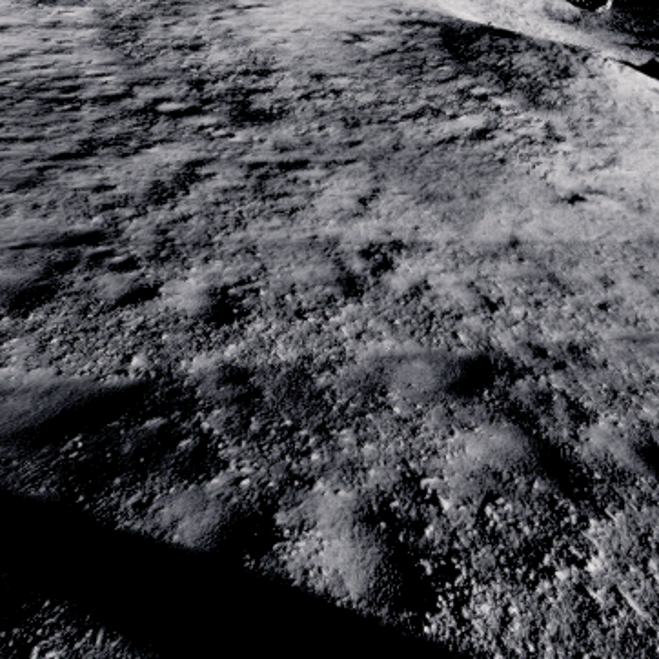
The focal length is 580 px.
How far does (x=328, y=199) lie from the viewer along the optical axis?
11912 mm

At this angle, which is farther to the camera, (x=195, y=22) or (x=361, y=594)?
(x=195, y=22)

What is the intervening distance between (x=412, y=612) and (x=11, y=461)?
2.92 meters

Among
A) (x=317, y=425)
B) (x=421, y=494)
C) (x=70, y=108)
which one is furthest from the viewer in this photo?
(x=70, y=108)

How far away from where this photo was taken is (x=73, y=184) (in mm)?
10076

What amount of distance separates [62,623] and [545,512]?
342cm

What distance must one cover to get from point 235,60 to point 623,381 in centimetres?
1986

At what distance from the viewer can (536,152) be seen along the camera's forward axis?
60.2 ft

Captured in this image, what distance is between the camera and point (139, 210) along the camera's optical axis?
9.62m

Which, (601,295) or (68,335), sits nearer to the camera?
(68,335)

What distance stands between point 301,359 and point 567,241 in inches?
330

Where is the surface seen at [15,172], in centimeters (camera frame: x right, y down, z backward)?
(-558, -280, -1017)

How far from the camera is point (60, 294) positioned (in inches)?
265

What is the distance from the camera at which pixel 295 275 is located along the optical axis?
8.43 m

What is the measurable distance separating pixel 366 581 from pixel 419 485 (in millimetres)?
1174

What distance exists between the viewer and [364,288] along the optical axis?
8.48 m

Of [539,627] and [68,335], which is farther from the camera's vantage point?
[68,335]

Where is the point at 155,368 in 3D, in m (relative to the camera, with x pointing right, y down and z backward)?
(-1.73, 0.38, -5.76)

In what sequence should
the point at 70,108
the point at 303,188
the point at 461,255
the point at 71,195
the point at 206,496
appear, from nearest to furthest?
1. the point at 206,496
2. the point at 71,195
3. the point at 461,255
4. the point at 303,188
5. the point at 70,108

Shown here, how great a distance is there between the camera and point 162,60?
67.0 ft

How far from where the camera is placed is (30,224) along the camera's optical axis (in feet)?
27.5

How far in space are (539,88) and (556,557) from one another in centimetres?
2506

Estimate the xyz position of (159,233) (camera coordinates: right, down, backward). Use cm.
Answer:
(-264, -149, -895)
